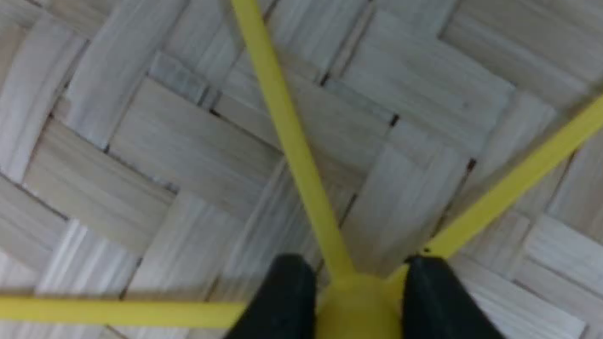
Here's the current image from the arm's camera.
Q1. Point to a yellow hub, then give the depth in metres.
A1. (357, 337), 0.114 metres

